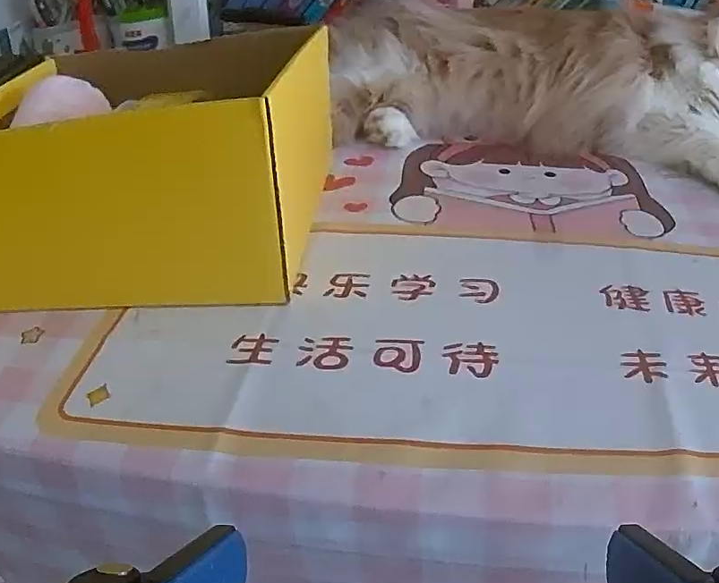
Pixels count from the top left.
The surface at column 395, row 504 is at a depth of 9.7 inches.
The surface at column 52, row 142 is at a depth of 12.5 inches.
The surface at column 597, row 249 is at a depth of 16.1 inches.
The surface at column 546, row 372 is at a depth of 12.1 inches.
